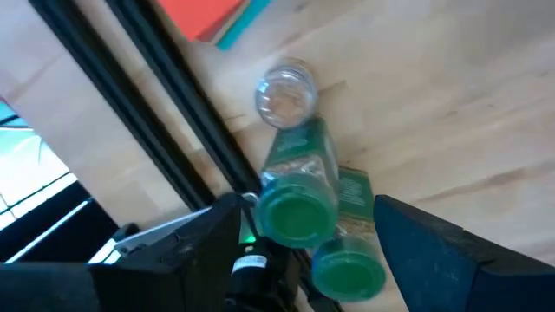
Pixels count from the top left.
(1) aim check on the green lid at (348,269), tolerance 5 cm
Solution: no
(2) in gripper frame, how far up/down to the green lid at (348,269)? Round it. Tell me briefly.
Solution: It's 6 cm down in the gripper's frame.
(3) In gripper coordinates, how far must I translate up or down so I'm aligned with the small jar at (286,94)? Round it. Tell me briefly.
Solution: The gripper should go 3 cm up.
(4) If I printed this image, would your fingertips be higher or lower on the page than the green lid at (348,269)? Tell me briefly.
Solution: In the image, the fingertips appear higher than the green lid at (348,269).
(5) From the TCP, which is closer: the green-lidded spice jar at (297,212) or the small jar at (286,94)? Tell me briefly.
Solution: Closer one's the green-lidded spice jar.
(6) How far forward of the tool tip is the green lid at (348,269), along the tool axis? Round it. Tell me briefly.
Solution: I'd say 4 cm.
